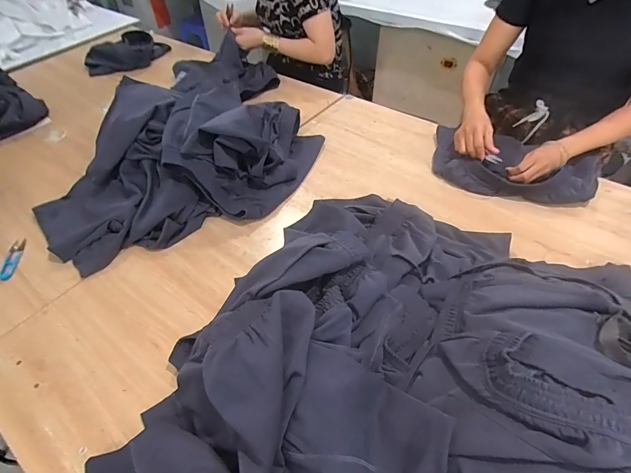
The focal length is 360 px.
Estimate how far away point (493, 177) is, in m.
0.845
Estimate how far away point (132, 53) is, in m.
1.364
